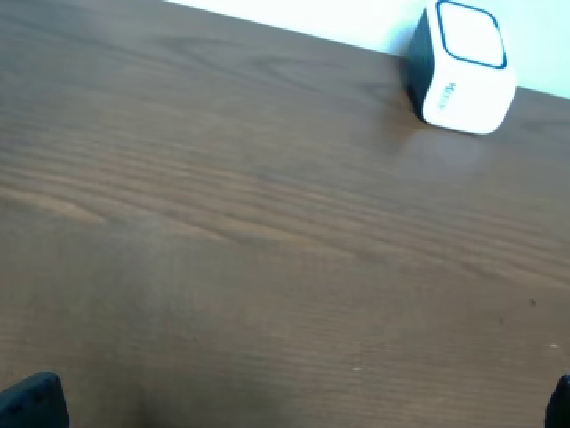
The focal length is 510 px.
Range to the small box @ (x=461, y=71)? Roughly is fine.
47 centimeters
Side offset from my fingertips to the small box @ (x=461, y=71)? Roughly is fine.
right 15 centimeters
